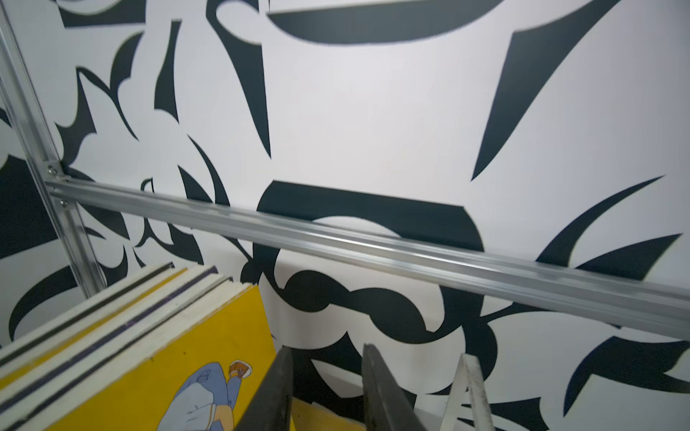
Prompt: Could you check which is nearer to the camera, the spot at (336, 366) or the spot at (249, 170)?
Response: The spot at (249, 170)

Prompt: Which of these is closer to the viewer: the spot at (162, 241) or the spot at (328, 19)?
Response: The spot at (328, 19)

Prompt: How far apart, point to point, are the spot at (328, 19) and the spot at (162, 241)?
Response: Roughly 43.4 cm

